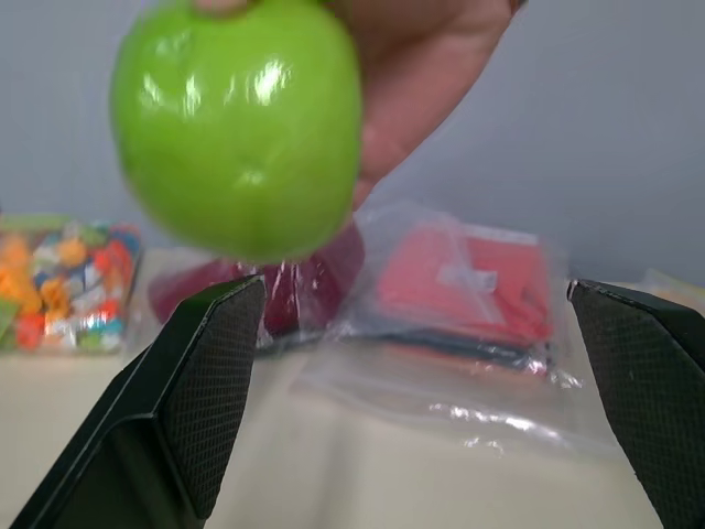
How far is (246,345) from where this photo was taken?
0.088 metres

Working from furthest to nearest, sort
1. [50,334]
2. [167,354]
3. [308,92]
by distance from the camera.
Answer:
1. [50,334]
2. [308,92]
3. [167,354]

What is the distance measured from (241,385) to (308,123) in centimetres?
5.4

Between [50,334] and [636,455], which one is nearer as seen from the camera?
[636,455]

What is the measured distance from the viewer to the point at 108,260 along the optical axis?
0.436m

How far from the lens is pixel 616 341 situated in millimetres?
83

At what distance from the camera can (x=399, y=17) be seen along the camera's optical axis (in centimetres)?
10.8

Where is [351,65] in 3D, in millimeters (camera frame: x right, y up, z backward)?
(1, 46, -100)

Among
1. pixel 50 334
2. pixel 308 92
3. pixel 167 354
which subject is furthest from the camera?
pixel 50 334

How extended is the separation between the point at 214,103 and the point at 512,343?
1.198 ft

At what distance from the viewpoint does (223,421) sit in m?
0.076

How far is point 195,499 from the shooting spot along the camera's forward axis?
6.6cm

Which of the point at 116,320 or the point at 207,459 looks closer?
the point at 207,459

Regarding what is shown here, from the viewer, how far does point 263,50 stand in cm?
8.4

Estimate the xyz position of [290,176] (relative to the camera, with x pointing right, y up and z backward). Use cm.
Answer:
(-1.1, 1.8, -8.8)

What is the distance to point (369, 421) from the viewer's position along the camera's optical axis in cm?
34.8

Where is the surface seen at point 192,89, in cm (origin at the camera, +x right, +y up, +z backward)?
(-2.9, 3.3, -8.2)

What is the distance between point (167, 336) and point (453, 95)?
0.351ft

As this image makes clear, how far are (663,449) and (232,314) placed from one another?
0.249 ft

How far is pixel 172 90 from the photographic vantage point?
0.272 ft

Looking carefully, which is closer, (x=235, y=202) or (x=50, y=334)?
(x=235, y=202)
